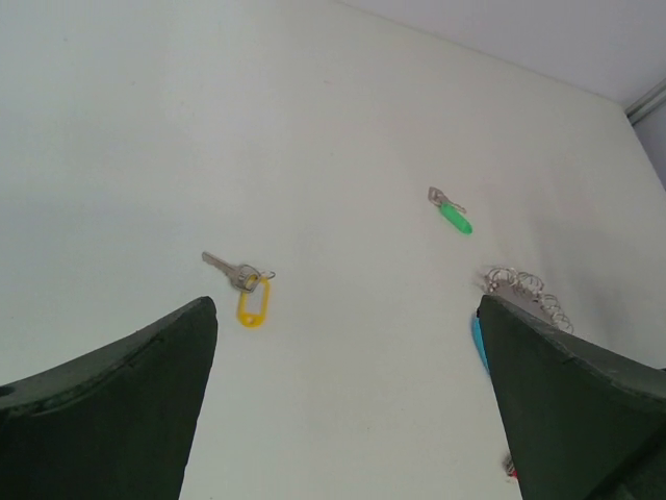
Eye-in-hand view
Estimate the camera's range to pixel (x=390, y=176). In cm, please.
51.3 cm.
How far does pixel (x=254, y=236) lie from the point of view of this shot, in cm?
41.1 cm.
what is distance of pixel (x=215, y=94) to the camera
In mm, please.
473 mm.
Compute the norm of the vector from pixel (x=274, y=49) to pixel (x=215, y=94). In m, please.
0.114 m.
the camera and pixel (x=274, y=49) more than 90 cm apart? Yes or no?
No.
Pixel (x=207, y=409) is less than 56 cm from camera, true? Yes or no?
Yes.
